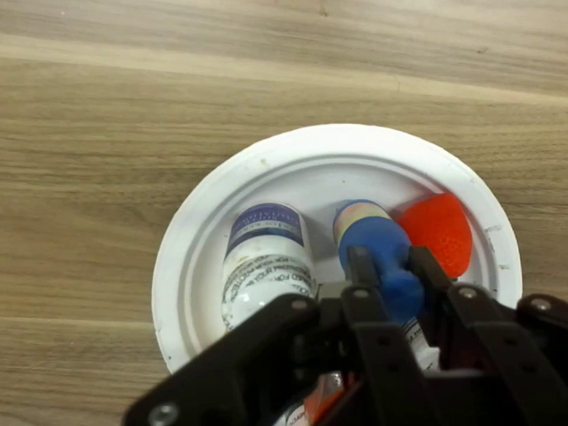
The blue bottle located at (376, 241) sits 175 millimeters from the camera.
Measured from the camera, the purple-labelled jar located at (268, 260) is 183 millimeters away.
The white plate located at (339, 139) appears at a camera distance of 226 millimeters.
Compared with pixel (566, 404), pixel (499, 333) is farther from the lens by 24 millimeters.
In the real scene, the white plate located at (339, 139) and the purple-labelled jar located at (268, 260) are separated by 80 millimeters, point to point.
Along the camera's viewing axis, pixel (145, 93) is 238 millimeters out.
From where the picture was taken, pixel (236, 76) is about 235 millimeters away.
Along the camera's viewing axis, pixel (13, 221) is 261 millimeters out.
